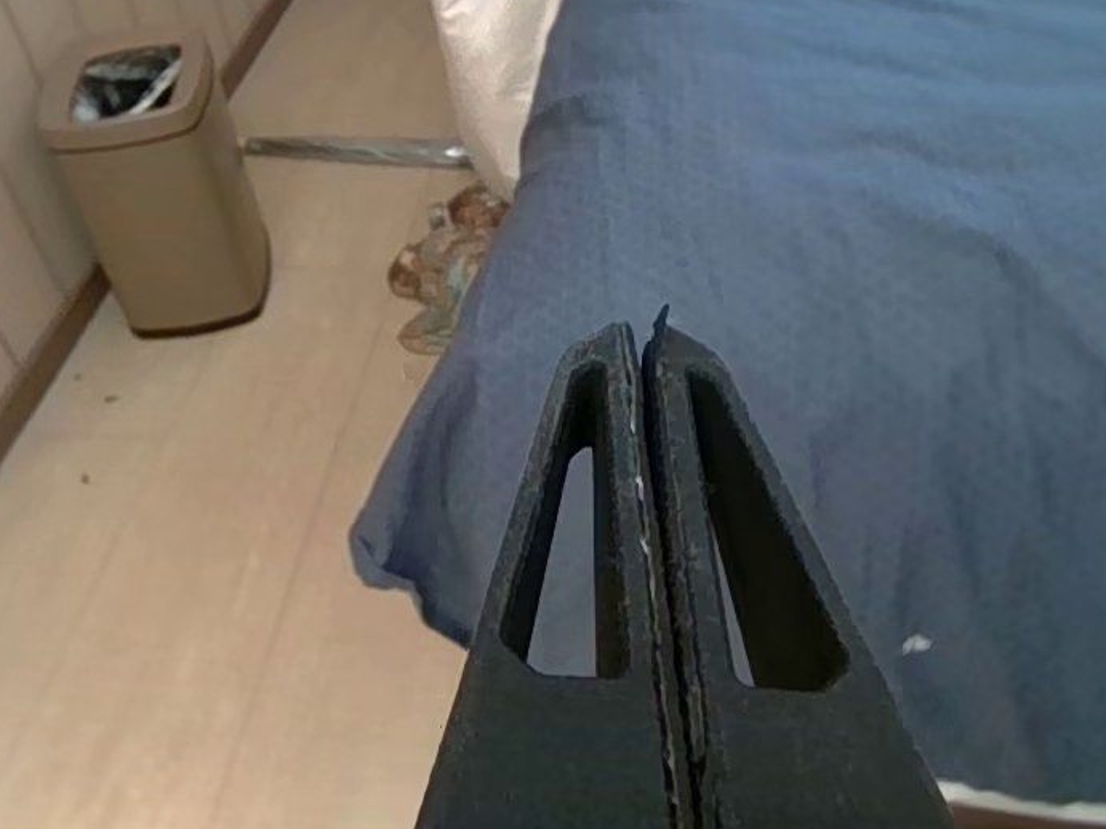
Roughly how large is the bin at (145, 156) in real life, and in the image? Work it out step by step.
Real size ≈ 30.2 cm
Edges: (109, 35), (198, 331)
Size in pixels = sqrt((198 - 109)^2 + (331 - 35)^2) = 309 px
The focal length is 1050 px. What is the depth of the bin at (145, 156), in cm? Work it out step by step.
Depth = focal length * real size / size in pixels = 1050 * 30.2 / 309 = 102.6 cm
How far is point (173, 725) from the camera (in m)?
0.765
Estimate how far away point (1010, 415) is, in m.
0.350
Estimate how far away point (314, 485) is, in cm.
91.0
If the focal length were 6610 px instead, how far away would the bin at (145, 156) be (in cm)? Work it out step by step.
Depth = focal length * real size / size in pixels = 6610 * 30.2 / 309 = 646.0 cm
